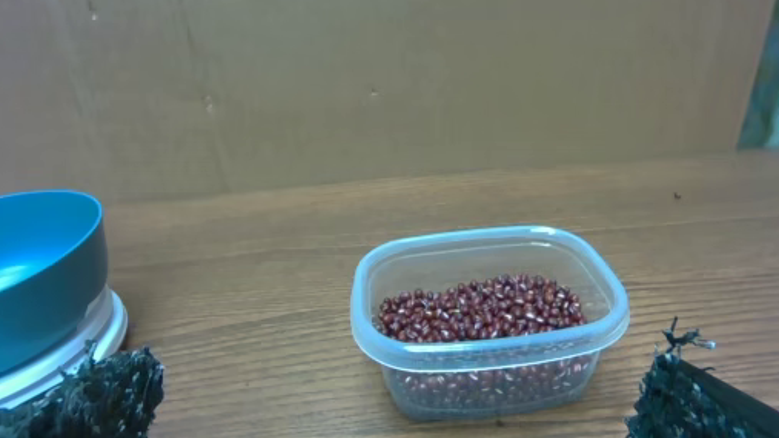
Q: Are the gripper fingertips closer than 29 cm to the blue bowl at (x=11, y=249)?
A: no
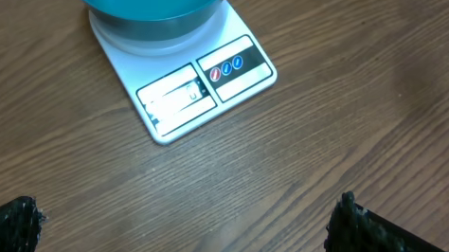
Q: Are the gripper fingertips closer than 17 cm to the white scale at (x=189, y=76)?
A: no
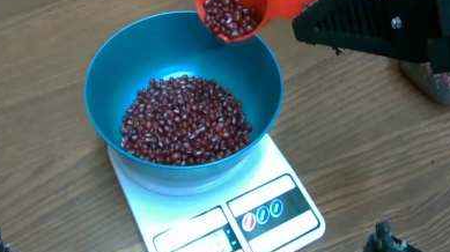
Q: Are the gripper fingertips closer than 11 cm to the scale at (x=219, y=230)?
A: no
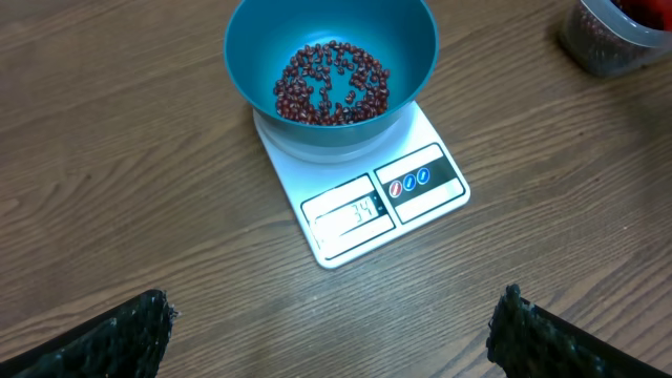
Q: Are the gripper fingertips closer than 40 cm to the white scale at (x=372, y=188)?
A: yes
